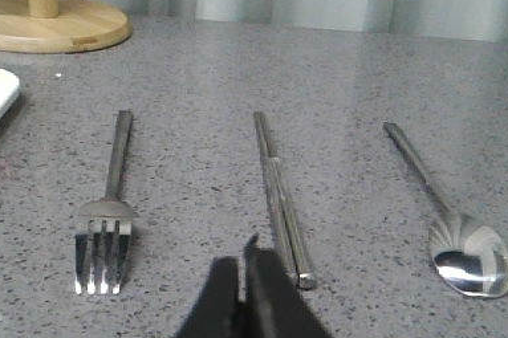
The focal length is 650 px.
### Which way, right or left, would I slide the gripper in a photo edit to move it toward the spoon located at (470, 252)?
Right.

### A speaker who always confuses left and right asks for 'the left one' of the fork located at (104, 222) and the spoon located at (470, 252) in this picture. Which do they actually want, the spoon located at (470, 252) or the fork located at (104, 222)?
The spoon.

### Would the fork located at (104, 222) survive a crop that discards everything to the left of the gripper?
No.

